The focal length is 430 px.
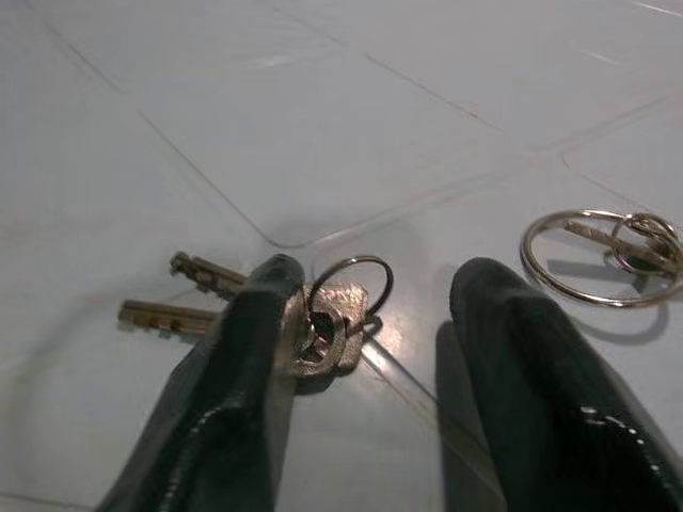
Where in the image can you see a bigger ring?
(601, 257)

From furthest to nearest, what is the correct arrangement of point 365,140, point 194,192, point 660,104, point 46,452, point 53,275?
point 660,104 > point 365,140 > point 194,192 > point 53,275 > point 46,452

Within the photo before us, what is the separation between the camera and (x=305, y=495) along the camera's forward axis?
0.275 ft

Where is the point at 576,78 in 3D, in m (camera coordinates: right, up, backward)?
(0.122, 0.088, -0.221)

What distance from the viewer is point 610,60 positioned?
24.1cm

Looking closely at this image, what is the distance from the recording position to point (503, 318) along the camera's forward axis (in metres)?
0.079

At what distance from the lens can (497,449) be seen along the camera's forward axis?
0.085m

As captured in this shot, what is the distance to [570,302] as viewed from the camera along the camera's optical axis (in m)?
0.119

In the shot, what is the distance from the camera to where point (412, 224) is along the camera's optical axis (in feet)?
0.451

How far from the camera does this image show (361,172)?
6.13 inches

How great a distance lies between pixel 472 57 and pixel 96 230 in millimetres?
201

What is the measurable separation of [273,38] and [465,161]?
0.131 meters

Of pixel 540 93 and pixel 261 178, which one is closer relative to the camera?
pixel 261 178

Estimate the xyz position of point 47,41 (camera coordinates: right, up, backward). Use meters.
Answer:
(-0.141, 0.102, -0.212)

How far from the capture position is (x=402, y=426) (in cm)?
9.3

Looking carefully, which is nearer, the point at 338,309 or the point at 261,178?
the point at 338,309

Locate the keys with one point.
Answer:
(354,305)

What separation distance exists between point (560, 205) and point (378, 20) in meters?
0.172

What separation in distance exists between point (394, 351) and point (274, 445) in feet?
0.133
